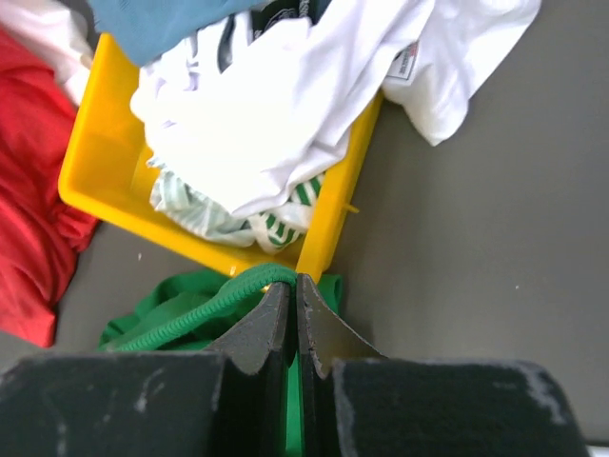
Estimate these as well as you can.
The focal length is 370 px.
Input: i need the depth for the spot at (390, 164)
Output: approximately 256 mm
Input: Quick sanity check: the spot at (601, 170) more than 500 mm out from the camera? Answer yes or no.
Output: no
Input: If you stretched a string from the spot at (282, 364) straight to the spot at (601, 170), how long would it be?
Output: approximately 224 mm
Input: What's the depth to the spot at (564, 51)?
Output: approximately 218 mm
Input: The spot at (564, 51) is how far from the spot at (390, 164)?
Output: approximately 119 mm
